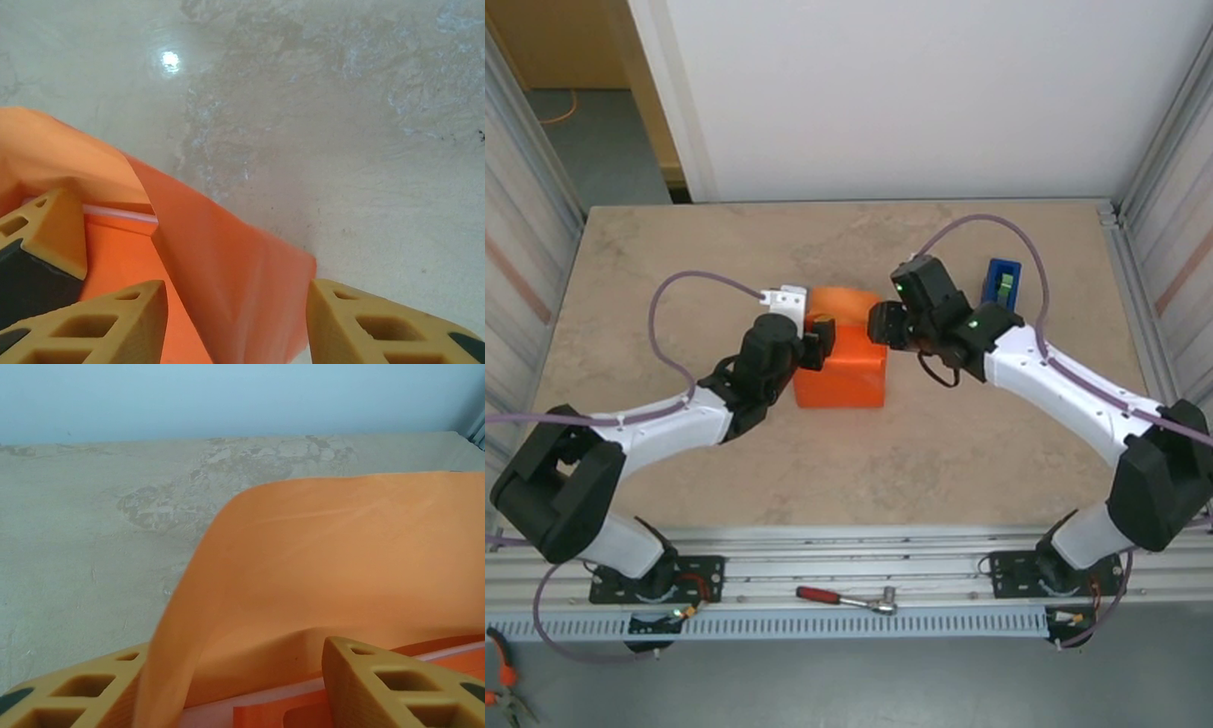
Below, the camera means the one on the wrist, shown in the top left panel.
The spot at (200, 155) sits 0.317 m from the camera.
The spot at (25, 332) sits 0.064 m from the camera.
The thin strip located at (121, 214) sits 0.145 m from the camera.
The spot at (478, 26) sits 0.252 m from the camera.
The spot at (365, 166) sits 0.261 m from the camera.
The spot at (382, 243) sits 0.246 m from the camera.
